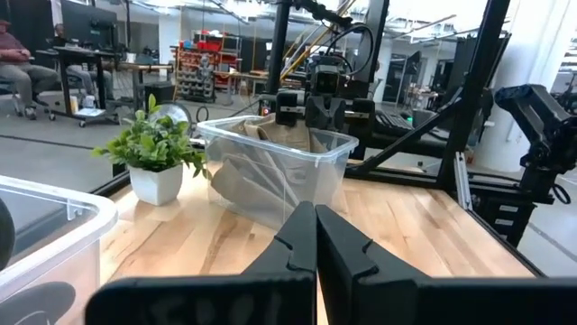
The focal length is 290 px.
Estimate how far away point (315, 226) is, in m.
0.084
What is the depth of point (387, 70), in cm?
439.2
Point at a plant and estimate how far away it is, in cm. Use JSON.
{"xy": [151, 147], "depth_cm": 50.3}
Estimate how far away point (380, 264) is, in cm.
6.3
